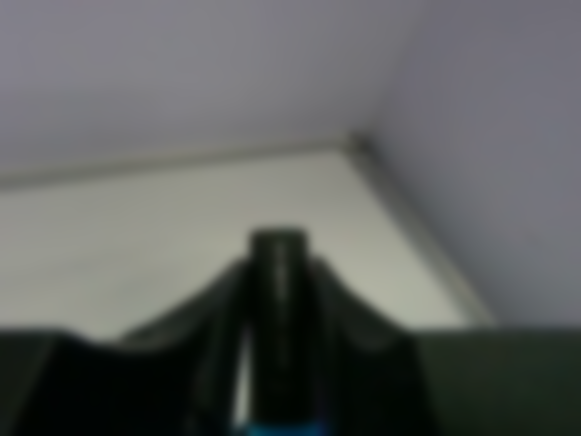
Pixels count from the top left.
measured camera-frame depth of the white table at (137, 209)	13.3 inches
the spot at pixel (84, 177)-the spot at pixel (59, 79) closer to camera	the spot at pixel (59, 79)
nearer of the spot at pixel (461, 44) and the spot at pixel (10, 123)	the spot at pixel (10, 123)
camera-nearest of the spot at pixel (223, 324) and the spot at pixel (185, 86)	the spot at pixel (223, 324)
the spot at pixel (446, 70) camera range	15.3 inches
